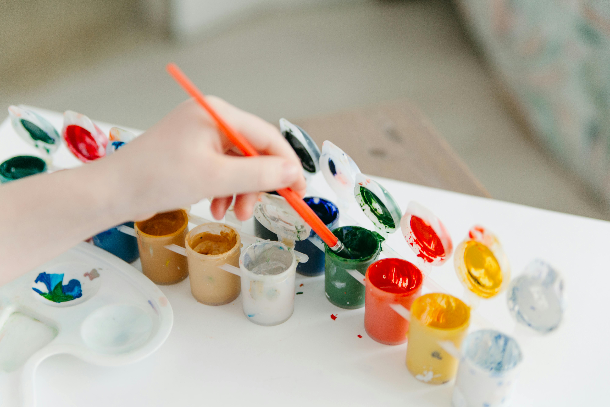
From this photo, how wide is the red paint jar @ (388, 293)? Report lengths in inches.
1.0 in.
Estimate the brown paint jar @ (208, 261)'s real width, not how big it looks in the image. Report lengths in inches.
1.1 in.
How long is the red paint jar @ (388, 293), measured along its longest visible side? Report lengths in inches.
1.7 in.
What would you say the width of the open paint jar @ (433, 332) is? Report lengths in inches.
1.0 in.
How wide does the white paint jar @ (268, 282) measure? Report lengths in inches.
1.1 in.
